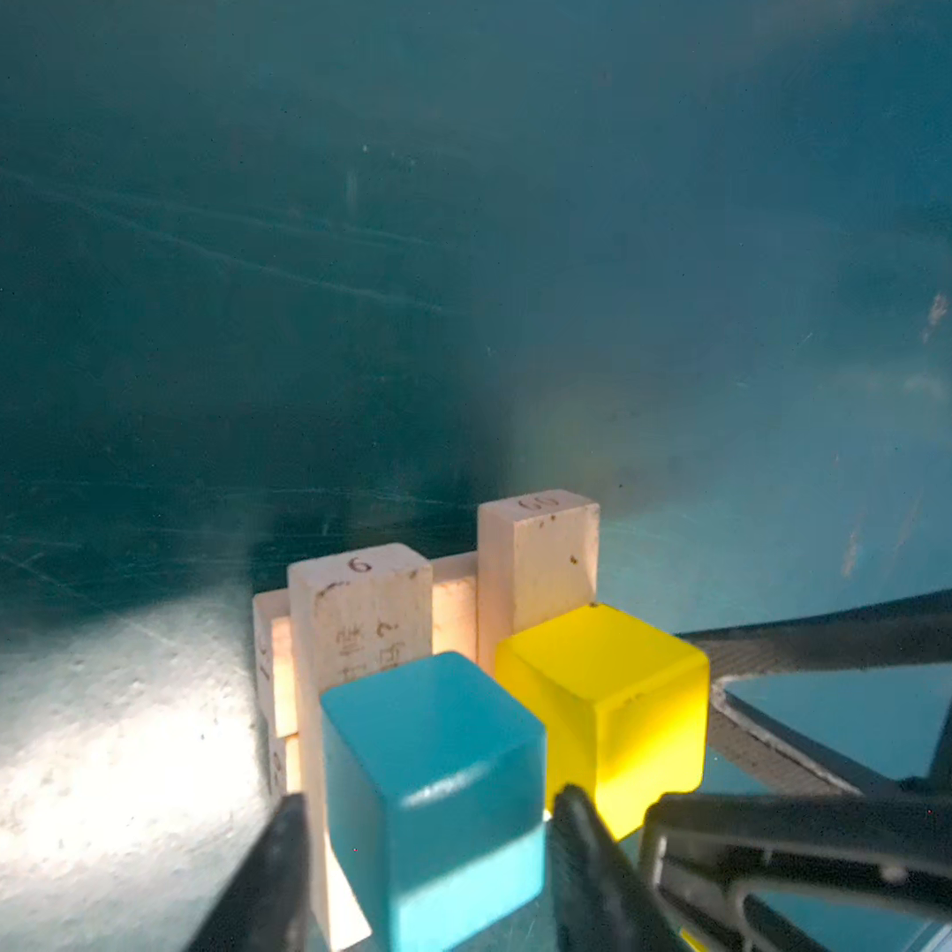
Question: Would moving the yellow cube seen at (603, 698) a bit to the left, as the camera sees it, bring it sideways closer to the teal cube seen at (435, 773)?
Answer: yes

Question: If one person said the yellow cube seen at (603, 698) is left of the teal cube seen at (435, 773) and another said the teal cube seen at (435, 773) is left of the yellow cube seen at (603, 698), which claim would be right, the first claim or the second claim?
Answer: the second claim

